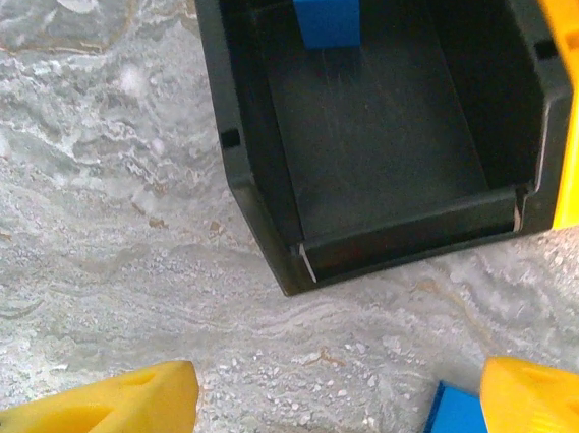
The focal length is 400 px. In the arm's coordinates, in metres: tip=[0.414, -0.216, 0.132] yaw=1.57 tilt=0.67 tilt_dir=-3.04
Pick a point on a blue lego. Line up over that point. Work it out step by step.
Blue lego: pixel (327, 9)
Going straight down, the gripper lands at: (354, 347)
Offset right in the picture ≈ -0.010 m
Offset up in the picture ≈ 0.165 m
Picture right, in the arm's axes = (cos(yaw), sin(yaw)) = (cos(1.57), sin(1.57)) = (0.001, 1.000)
Picture up, in the arm's axes = (-sin(yaw), cos(yaw)) = (-1.000, 0.001)
Move = offset right * picture right + offset up * picture up = -0.010 * (0.001, 1.000) + 0.165 * (-1.000, 0.001) = (-0.165, -0.010) m
New position = tip + move = (0.414, -0.216) + (-0.165, -0.010) = (0.249, -0.226) m
Distance to move = sqrt((-0.165)^2 + (-0.010)^2) = 0.165 m
Lined up to begin with (within 0.02 m)? 0.165 >= 0.02, so no
